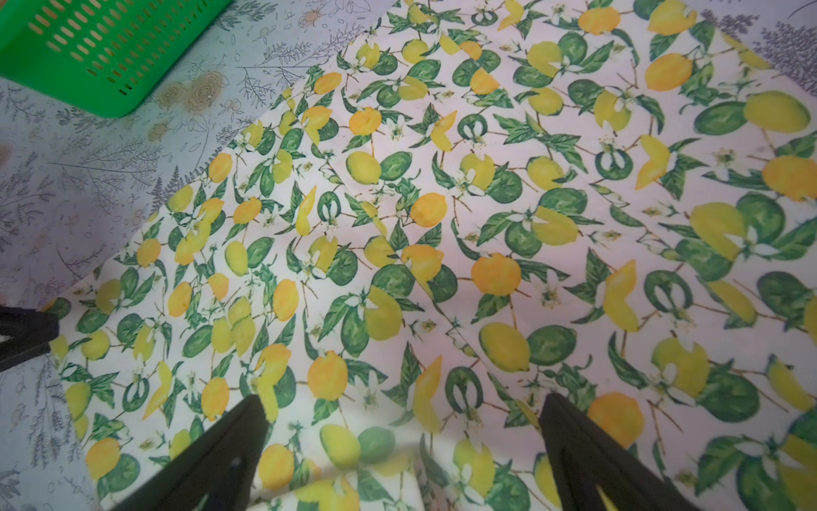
> Horizontally speaking, is the green basket at pixel (x=92, y=52) right of the tool tip? True or false?
false
> Gripper needs to face the lemon cloth at pixel (x=515, y=211). What's the shift across and up/down (m)? Just the number. Count left and down as positive.
(-0.067, -0.030)
> Compute the up-down displacement of the green basket at pixel (x=92, y=52) from the gripper's pointing axis in the gripper's frame. Report lengths in m. Just the number. Use signs: + is down.
-0.119
> how far is the green basket at pixel (x=92, y=52) in front of gripper along the direction its pointing
Report lengths in m. Just the number.
0.214
> The lemon cloth at pixel (x=515, y=211): how far in front of the fingers, along the direction the hand points (m)? Just the number.
0.104
